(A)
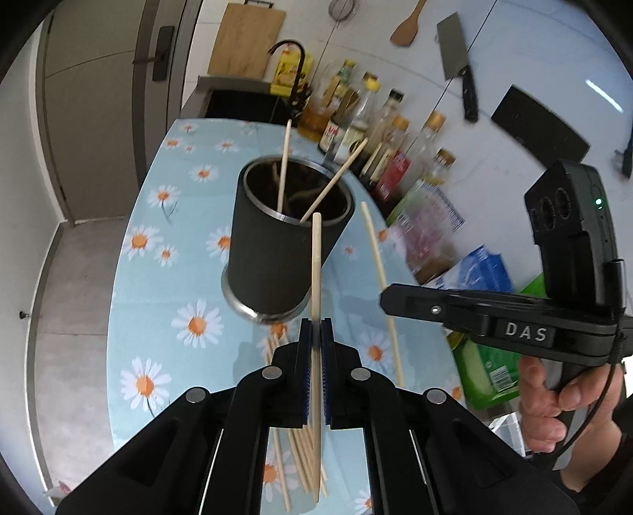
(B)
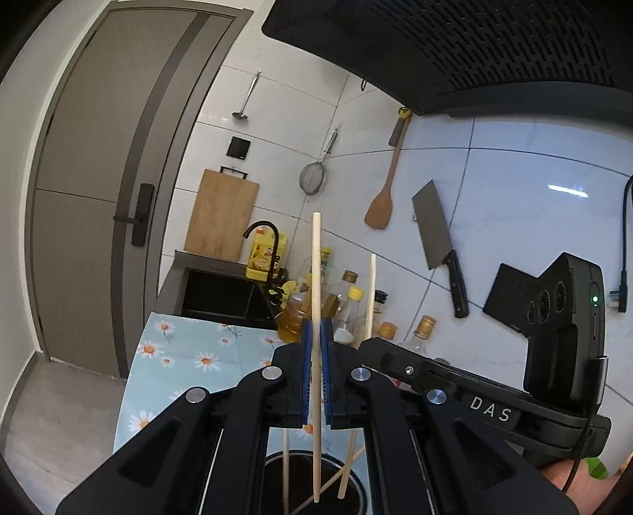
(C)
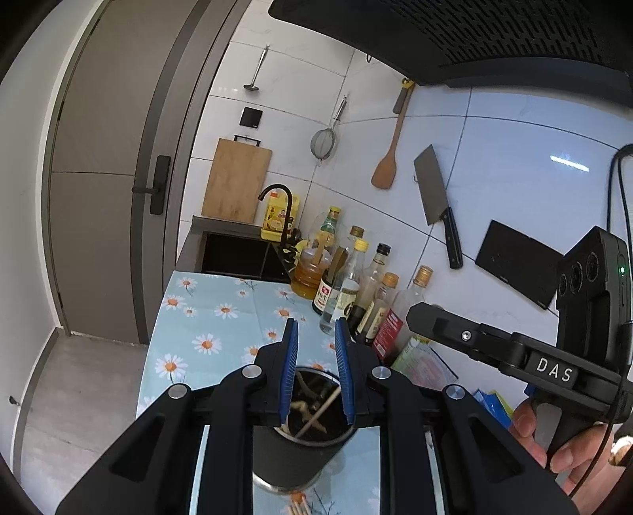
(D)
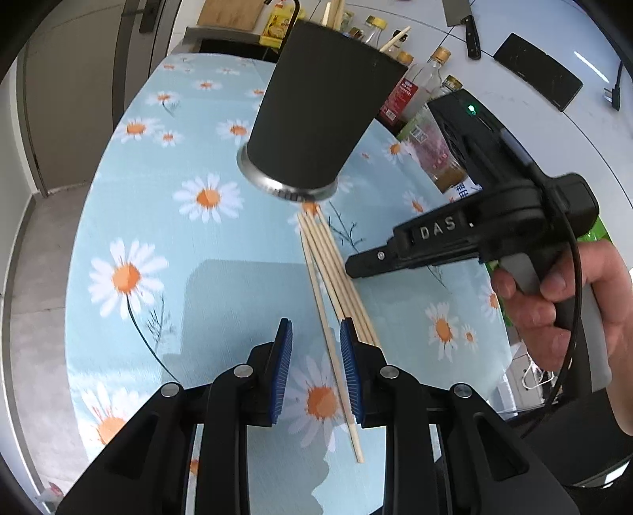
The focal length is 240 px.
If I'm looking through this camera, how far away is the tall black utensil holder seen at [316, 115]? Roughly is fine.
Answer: 17 centimetres from the camera.
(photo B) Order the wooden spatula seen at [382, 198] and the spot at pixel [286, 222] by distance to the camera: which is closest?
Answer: The wooden spatula seen at [382, 198] sits closer.
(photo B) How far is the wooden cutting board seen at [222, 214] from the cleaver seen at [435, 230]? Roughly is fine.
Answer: Looks like 86 centimetres.
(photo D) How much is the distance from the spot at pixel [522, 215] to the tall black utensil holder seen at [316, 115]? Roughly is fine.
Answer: approx 16 centimetres
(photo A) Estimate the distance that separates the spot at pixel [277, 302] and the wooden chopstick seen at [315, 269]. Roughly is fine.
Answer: 14 centimetres or so.
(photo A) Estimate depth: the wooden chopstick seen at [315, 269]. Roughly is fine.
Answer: Close to 14 centimetres.
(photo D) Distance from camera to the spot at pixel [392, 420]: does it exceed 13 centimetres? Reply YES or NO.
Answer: NO
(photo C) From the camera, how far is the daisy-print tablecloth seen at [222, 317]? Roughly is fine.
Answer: It's roughly 54 centimetres from the lens.
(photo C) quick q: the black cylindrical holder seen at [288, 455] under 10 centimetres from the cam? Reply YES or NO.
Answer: NO
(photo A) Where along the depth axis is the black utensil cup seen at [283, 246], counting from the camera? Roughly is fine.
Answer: Roughly 19 centimetres.
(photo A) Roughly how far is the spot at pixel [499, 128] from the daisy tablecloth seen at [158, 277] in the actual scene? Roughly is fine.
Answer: That's roughly 58 centimetres.
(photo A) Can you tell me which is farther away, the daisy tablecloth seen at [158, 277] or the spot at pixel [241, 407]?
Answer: That's the daisy tablecloth seen at [158, 277].
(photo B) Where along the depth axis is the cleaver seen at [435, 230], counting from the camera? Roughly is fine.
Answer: It's 46 centimetres away.
